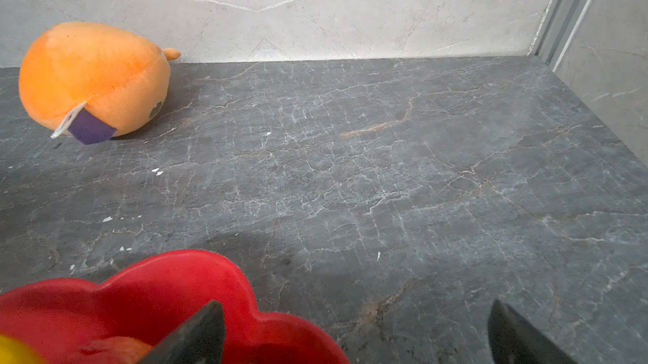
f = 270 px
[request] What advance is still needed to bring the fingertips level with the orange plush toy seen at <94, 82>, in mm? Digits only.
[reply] 181
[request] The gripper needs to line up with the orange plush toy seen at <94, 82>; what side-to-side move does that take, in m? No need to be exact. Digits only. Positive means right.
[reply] -0.23
